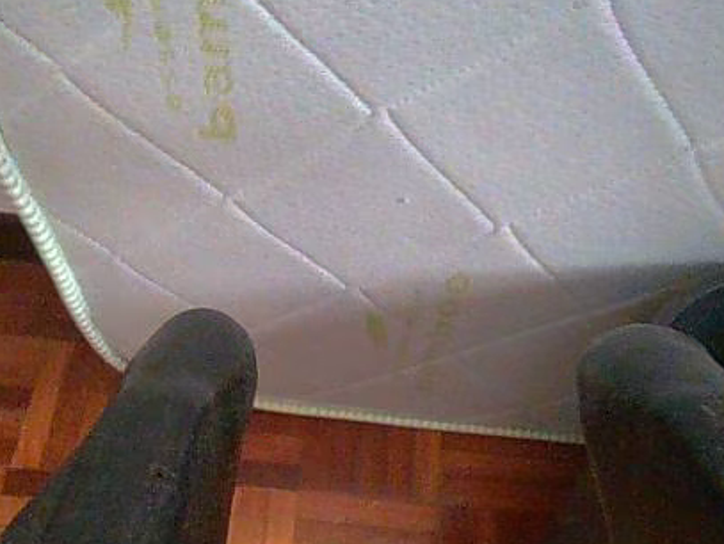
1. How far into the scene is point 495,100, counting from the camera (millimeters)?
approximately 339 mm
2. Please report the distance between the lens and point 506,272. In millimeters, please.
approximately 454 mm
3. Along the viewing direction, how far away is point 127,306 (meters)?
approximately 0.520 m
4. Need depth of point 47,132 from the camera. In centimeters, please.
approximately 37.4 cm
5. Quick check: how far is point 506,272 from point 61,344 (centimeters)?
approximately 45.5 cm
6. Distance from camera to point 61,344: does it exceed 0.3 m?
yes
